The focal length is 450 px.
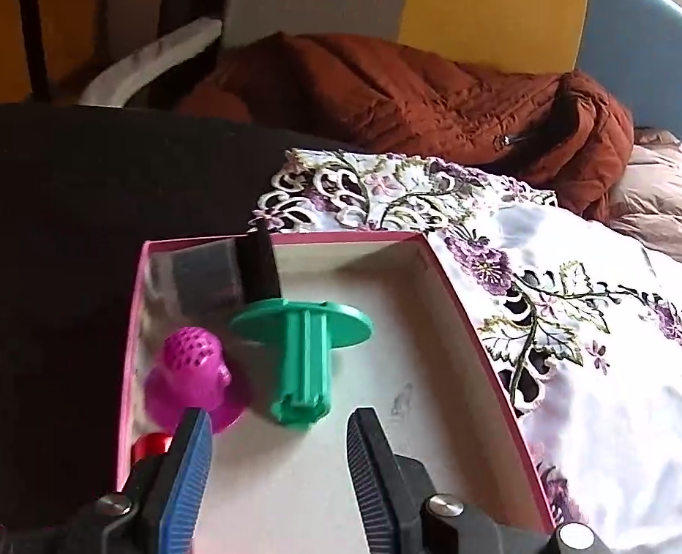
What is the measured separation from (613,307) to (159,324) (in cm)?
36.3

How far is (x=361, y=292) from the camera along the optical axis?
0.299m

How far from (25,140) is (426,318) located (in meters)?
0.453

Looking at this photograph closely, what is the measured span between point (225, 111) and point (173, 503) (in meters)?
0.702

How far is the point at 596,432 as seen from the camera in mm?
253

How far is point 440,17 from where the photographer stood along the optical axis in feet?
2.601

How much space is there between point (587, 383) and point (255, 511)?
0.235 m

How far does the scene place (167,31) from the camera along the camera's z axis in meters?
0.935

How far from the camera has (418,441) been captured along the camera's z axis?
0.228 meters

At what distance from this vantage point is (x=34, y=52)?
2.737 feet

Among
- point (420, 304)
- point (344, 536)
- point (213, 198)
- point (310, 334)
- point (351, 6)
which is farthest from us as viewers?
point (351, 6)

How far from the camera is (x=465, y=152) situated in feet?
1.955

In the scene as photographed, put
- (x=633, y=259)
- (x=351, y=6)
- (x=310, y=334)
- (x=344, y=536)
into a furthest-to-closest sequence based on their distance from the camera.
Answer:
(x=351, y=6)
(x=633, y=259)
(x=310, y=334)
(x=344, y=536)

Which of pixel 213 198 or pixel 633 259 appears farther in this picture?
pixel 633 259

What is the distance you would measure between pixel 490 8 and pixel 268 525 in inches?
37.35

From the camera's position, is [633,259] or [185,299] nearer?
[185,299]

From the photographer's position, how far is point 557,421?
254 millimetres

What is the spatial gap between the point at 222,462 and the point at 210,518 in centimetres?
3.0

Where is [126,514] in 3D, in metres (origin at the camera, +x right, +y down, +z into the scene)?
(-0.038, 0.044, 0.067)

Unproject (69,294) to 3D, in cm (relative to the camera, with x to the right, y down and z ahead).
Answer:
(-18.0, 1.0, 26.1)

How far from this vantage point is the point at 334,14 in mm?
819

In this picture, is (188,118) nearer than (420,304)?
No

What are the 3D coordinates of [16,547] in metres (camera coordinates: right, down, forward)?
(-0.058, 0.050, 0.056)
